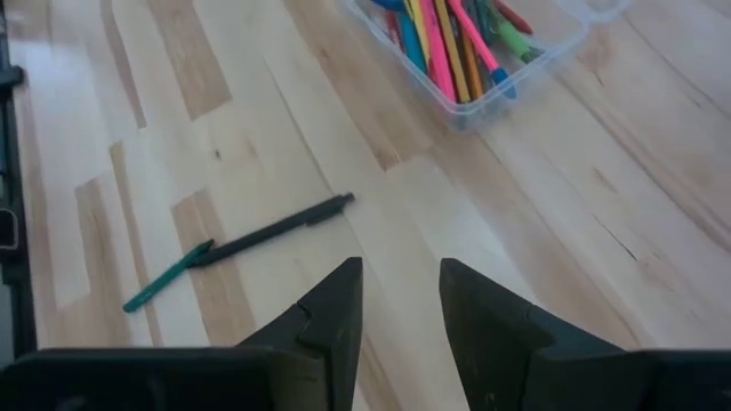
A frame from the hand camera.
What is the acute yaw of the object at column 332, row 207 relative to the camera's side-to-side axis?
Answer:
20 deg
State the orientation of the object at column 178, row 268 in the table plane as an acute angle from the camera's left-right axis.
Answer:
39 deg
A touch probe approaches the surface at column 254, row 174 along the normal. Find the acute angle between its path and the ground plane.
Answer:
90 deg
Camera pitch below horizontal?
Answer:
66 deg
